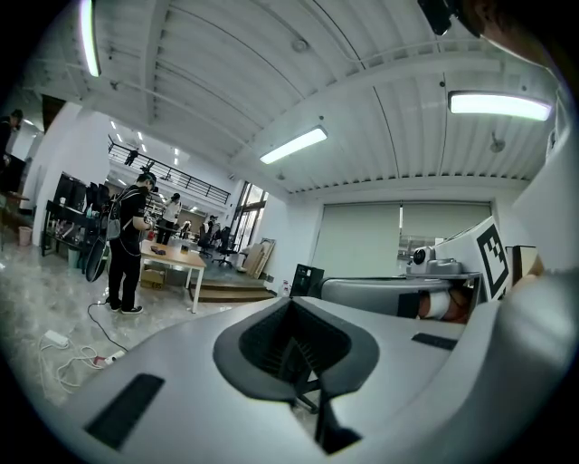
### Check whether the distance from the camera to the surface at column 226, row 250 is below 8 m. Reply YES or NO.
YES

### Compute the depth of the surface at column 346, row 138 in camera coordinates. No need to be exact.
Along the camera's viewing axis, the surface at column 346, row 138 is 1.6 m out.

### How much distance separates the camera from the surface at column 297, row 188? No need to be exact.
The image puts the surface at column 297, row 188 at a depth of 3.6 m.

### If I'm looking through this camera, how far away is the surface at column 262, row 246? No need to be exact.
The camera is separated from the surface at column 262, row 246 by 4.1 m.

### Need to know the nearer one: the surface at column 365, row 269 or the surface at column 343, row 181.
Between the surface at column 365, row 269 and the surface at column 343, row 181, the one closer to the camera is the surface at column 365, row 269.

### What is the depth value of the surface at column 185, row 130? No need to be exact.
In camera coordinates, the surface at column 185, row 130 has a depth of 1.9 m.

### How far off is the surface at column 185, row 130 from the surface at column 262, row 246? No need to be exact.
The straight-line distance between the surface at column 262, row 246 and the surface at column 185, row 130 is 3.5 m.

